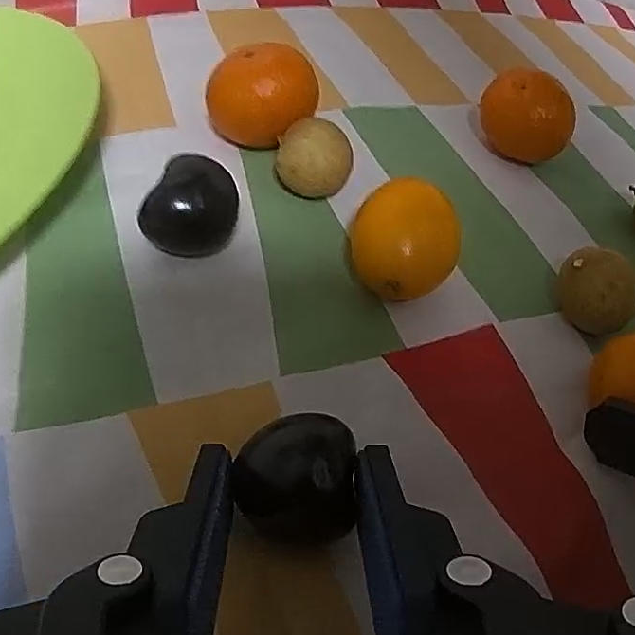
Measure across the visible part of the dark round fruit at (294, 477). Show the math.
Real size ≈ 2.6 cm
Opposite edges: (294, 415), (294, 543)
Apparent size = 543 - 415 = 128 px
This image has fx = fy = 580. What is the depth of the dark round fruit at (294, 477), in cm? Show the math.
Depth = focal length × real size / apparent size = 580 × 2.6 / 128 = 11.8 cm
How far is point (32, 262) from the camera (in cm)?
16.3
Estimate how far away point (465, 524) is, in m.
0.129
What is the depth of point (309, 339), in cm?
15.8
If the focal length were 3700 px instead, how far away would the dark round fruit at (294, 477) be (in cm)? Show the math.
Depth = focal length × real size / apparent size = 3700 × 2.6 / 128 = 75.2 cm
